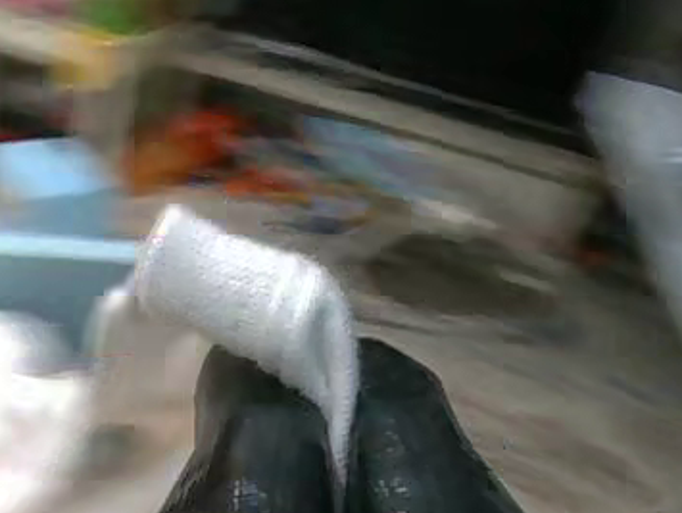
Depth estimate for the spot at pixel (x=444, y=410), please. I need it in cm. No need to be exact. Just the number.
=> 7
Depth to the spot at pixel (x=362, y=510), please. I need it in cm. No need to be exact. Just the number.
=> 6
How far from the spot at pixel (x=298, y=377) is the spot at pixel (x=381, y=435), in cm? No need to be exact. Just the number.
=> 1
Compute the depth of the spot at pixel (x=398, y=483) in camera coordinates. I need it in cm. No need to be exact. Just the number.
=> 6
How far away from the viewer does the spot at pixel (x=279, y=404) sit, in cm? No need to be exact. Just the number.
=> 7
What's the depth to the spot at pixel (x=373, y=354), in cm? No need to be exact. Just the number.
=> 8
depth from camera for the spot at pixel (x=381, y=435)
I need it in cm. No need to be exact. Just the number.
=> 7
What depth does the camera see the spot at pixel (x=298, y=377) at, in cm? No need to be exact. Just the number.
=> 7
